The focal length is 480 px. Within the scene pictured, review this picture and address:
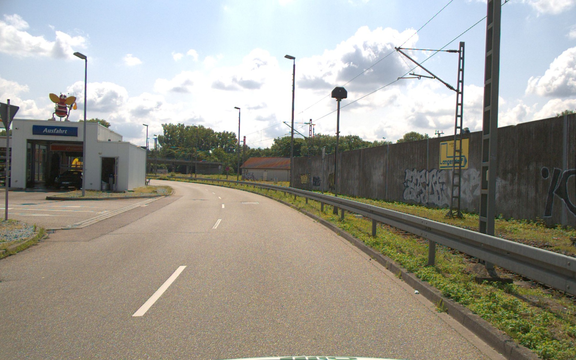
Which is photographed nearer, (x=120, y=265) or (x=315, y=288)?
(x=315, y=288)

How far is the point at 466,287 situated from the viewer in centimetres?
608

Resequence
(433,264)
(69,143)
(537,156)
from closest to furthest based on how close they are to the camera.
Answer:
1. (433,264)
2. (537,156)
3. (69,143)

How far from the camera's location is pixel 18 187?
32.3 m

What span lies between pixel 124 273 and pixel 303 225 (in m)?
8.28

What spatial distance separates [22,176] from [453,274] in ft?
107

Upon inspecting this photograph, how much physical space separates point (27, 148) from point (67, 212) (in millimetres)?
16545

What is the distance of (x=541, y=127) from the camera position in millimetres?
19320

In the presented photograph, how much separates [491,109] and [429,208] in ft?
72.3

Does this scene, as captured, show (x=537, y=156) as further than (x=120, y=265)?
Yes

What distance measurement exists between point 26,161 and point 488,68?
3267 cm

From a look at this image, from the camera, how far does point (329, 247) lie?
1053 centimetres

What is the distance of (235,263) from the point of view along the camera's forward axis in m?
8.48

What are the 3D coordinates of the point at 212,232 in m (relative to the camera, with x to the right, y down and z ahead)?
(-2.18, 1.44, 13.19)

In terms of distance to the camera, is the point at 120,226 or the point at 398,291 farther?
the point at 120,226

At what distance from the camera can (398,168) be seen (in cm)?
3364

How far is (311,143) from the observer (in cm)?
5353

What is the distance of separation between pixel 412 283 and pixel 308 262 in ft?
7.16

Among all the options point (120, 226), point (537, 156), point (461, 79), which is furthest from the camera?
point (461, 79)

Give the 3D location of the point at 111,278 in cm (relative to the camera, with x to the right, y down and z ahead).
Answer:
(-275, 146, 735)

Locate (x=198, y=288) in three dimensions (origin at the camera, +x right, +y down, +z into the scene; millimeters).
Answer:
(-1308, 1473, 6735)

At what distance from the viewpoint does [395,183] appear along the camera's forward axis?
112ft

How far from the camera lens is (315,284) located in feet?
22.8
